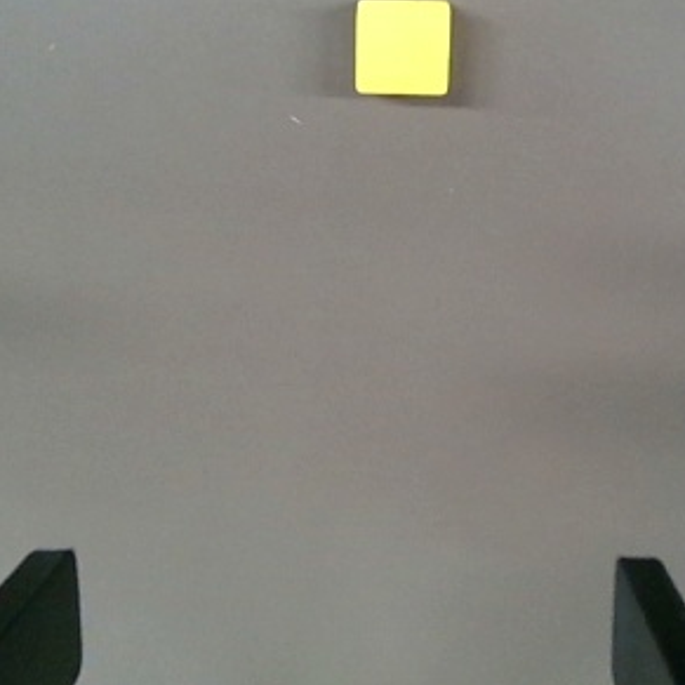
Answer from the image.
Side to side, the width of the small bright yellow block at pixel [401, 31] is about 51 millimeters.
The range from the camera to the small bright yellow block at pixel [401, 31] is 493 millimeters.
